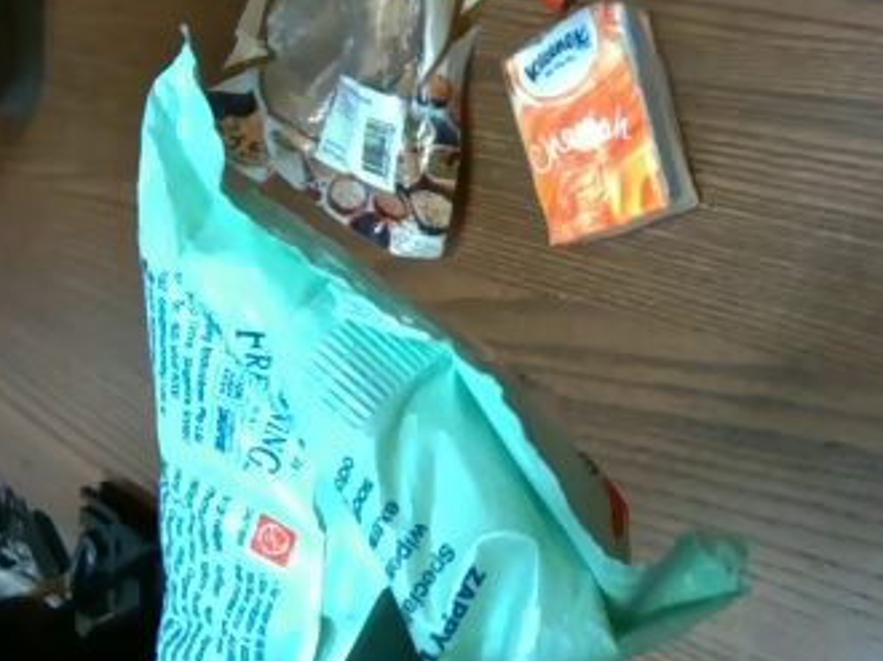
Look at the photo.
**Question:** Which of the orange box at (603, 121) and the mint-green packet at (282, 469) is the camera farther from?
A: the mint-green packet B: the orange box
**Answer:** B

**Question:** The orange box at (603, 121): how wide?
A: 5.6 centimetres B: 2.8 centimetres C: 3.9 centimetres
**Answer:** A

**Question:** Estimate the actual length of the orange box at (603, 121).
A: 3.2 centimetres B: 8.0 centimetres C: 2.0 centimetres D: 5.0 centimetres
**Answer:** B

